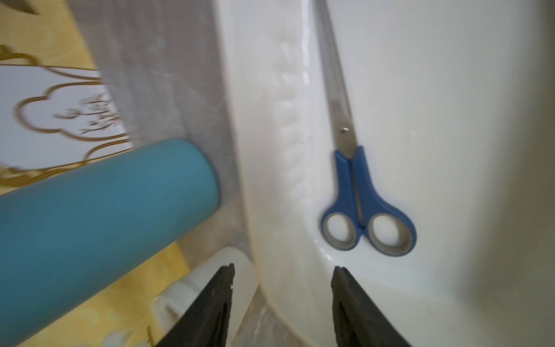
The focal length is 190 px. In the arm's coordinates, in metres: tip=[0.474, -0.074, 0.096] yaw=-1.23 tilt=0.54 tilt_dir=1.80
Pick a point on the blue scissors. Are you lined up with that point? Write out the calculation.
Blue scissors: at (359, 200)
Where the gripper would land: (330, 195)
Gap right in the picture: about 0.023 m
Gap up in the picture: about 0.004 m
Picture right, in the arm's axes = (cos(yaw), sin(yaw)) = (cos(-1.23), sin(-1.23)) = (0.334, -0.942)
Picture up, in the arm's axes = (-sin(yaw), cos(yaw)) = (0.942, 0.334)
Move = gap right * picture right + gap up * picture up = 0.023 * (0.334, -0.942) + 0.004 * (0.942, 0.334) = (0.011, -0.020) m
New position = tip + move = (0.474, -0.074) + (0.011, -0.020) = (0.485, -0.094) m
Distance to move = sqrt(0.011^2 + (-0.020)^2) = 0.023 m
Lined up (within 0.02 m)? 0.023 >= 0.02, so no
